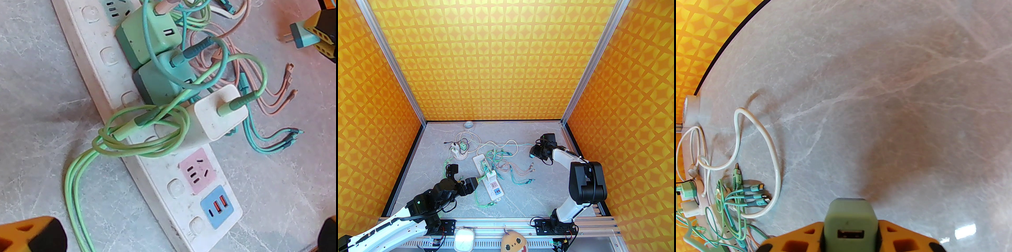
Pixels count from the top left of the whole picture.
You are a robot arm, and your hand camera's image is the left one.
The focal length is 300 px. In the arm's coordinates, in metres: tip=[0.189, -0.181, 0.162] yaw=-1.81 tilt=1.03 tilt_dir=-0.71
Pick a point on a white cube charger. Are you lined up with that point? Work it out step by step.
White cube charger: pixel (213, 118)
Where the gripper would land if lowered vertically: (50, 203)
Error right in the picture: about 0.090 m
Error up in the picture: about 0.067 m
Picture right, in the arm's axes = (cos(yaw), sin(yaw)) = (cos(-1.81), sin(-1.81)) = (-0.237, -0.972)
Picture up, in the arm's axes = (-sin(yaw), cos(yaw)) = (0.972, -0.237)
Move = error right * picture right + error up * picture up = 0.090 * (-0.237, -0.972) + 0.067 * (0.972, -0.237) = (0.044, -0.103) m
Target = tip + move = (0.189, -0.181) + (0.044, -0.103) = (0.233, -0.284) m
Length of the move = sqrt(0.044^2 + (-0.103)^2) = 0.112 m
Lined up (within 0.02 m)? 0.112 >= 0.02, so no
